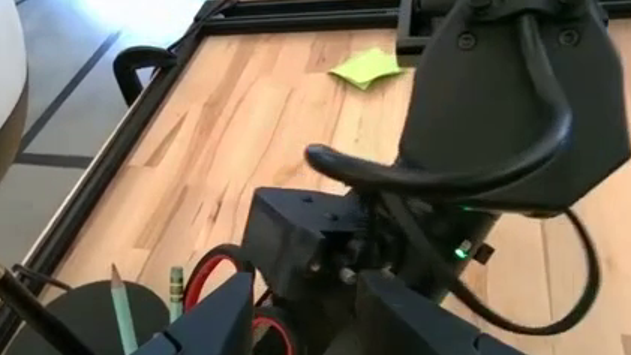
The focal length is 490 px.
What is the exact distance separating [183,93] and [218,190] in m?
0.209

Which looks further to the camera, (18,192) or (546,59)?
(18,192)

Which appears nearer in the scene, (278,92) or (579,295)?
(579,295)

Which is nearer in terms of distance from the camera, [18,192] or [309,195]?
[309,195]

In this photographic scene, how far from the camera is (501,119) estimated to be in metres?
0.153

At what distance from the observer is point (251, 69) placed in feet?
2.231

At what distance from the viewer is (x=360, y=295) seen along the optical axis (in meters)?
0.103

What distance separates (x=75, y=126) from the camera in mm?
2119

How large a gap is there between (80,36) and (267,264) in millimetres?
3058

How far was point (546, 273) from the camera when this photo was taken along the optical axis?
40.3cm

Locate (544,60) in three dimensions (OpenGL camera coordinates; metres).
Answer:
(0.065, 0.033, -0.149)

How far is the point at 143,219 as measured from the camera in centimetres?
49.5

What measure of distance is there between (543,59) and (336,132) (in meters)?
0.414

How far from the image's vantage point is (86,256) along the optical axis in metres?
0.465

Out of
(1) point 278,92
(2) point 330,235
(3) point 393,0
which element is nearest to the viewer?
(2) point 330,235

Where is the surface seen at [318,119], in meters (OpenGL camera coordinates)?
(0.002, 0.068, -0.580)

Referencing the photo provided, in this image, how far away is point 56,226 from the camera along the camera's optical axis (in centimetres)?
47.7

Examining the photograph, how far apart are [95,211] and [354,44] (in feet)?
1.343

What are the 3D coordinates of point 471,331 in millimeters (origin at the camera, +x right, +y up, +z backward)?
(24, -24, -76)

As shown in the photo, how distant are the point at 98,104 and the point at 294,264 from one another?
2.325 meters

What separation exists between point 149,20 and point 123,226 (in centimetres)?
264.1

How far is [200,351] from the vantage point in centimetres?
6.6

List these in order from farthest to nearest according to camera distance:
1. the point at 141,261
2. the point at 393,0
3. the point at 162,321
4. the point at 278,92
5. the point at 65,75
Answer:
1. the point at 65,75
2. the point at 393,0
3. the point at 278,92
4. the point at 141,261
5. the point at 162,321
